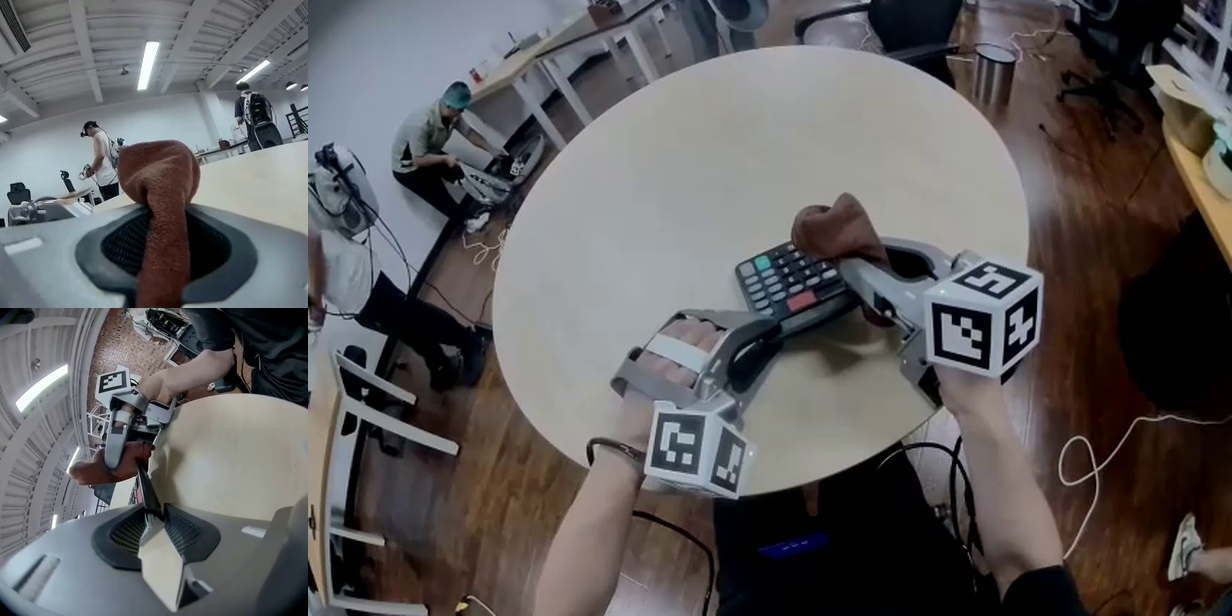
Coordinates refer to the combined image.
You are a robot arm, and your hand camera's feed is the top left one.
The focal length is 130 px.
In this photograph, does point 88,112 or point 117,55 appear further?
point 88,112

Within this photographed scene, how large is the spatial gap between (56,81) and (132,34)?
1913mm

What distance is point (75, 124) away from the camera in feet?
10.362

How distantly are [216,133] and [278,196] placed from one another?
3888 millimetres

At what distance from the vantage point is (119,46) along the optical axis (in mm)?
1963

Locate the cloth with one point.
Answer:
[162,175]

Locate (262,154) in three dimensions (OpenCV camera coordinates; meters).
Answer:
(0.521, 0.013, 0.524)

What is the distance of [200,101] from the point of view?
3860mm

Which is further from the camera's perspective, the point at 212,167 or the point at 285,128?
the point at 285,128

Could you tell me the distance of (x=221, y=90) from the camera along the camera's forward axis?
3.872 m

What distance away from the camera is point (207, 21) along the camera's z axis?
1.612 metres

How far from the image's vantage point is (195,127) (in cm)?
373.0

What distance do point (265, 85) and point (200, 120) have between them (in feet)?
11.842

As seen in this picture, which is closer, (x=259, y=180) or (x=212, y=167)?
(x=259, y=180)

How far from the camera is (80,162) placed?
3131 mm

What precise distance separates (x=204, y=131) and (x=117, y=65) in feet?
9.570

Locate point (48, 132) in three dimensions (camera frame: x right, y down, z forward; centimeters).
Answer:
(-275.4, -47.9, 301.8)

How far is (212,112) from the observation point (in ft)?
11.840
